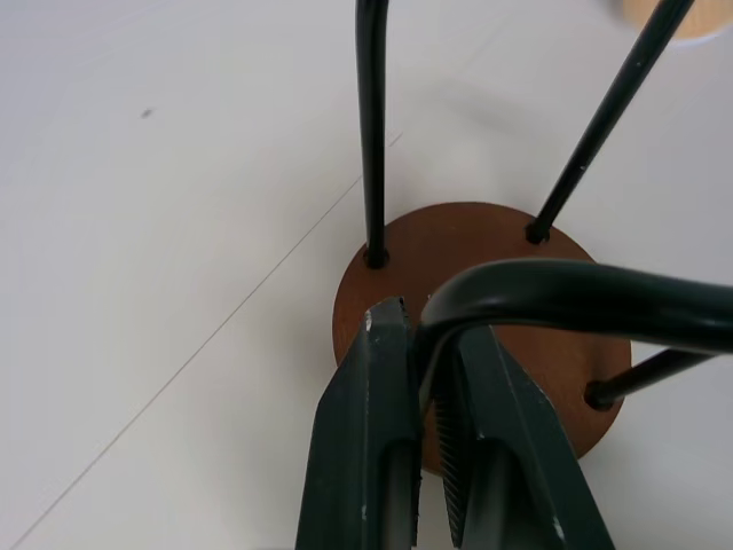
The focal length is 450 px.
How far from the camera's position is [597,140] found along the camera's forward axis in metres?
0.13

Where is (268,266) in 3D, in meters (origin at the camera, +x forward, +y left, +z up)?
(0.219, 0.048, 0.005)

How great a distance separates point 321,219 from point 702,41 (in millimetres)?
232

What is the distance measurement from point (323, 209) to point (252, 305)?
60 mm

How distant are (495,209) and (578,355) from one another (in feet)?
0.20

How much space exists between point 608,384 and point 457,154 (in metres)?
0.14

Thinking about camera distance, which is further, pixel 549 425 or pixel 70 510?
pixel 70 510

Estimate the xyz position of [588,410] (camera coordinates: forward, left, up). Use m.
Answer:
(0.122, -0.060, -0.037)

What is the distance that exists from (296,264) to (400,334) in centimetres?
15.0

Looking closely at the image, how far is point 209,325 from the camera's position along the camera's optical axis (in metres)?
0.21

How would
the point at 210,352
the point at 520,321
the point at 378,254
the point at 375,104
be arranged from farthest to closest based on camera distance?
1. the point at 210,352
2. the point at 378,254
3. the point at 375,104
4. the point at 520,321

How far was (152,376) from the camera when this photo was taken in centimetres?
20.1

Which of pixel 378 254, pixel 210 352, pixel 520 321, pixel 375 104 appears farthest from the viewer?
pixel 210 352

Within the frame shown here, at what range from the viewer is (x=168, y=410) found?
19.2 cm

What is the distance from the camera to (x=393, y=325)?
0.07m

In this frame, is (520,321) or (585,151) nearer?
(520,321)

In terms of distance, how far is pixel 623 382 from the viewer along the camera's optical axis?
0.11m

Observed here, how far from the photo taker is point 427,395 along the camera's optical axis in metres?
0.08

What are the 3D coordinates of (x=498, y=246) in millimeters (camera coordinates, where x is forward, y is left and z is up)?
(154, -45, 10)

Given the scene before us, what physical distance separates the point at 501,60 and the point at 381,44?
0.661ft

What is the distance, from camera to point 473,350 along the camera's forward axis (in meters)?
0.07

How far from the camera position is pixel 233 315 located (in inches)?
8.24

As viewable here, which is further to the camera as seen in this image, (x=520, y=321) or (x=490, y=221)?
(x=490, y=221)
